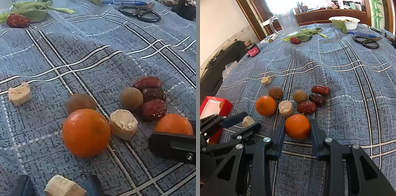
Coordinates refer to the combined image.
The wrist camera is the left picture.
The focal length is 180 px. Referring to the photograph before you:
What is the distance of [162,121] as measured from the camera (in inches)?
5.27

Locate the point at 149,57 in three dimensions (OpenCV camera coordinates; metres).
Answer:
(0.072, -0.057, 0.245)

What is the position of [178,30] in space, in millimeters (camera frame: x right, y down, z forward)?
(172, -144, 340)

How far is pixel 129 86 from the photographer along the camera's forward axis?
0.20 meters

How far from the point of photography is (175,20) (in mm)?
390

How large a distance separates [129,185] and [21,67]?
0.585 ft

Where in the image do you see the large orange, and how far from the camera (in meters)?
(86, 132), 0.118 meters

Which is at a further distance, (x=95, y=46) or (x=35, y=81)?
(x=95, y=46)

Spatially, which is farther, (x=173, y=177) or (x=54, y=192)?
(x=173, y=177)

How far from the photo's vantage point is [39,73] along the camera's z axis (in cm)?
20.3

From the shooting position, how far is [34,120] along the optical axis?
0.15 metres

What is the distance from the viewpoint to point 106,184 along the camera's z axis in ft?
0.40

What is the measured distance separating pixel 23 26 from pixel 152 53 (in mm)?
221

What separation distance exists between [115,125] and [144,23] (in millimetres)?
275

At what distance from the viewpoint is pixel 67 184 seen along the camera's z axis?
96 millimetres

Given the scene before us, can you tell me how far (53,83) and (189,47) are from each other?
0.782 ft

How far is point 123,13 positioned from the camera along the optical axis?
1.209ft

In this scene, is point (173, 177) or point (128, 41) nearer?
point (173, 177)
